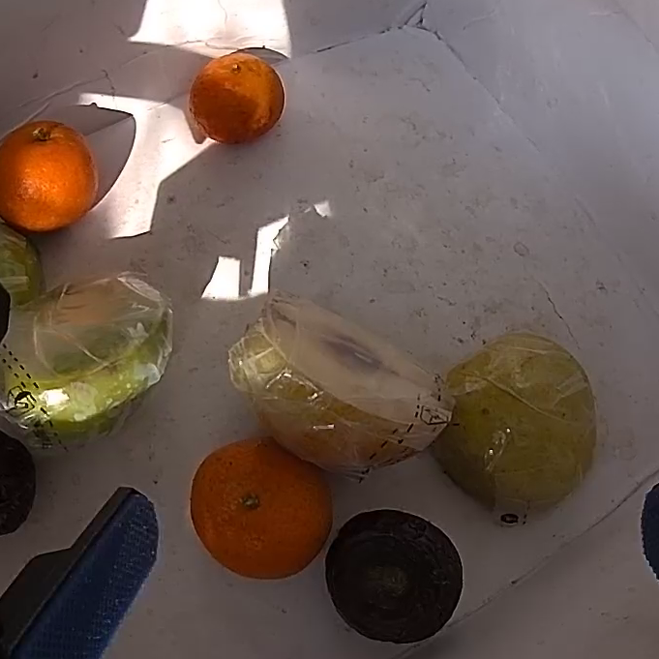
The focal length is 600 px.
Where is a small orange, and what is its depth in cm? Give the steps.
Location: (259, 503)
Edges: (195, 472), (321, 547)
Span in the image = sqrt((321 - 195)^2 + (547 - 472)^2) = 147 px
True span ≈ 4.0 cm
Depth = focal length * true span / span in the image = 600 * 4.0 / 147 = 16.3 cm
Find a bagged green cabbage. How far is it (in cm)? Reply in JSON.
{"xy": [87, 345], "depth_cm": 15.0}
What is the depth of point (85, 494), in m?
0.173
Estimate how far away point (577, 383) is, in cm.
19.0
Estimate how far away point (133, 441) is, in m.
0.183
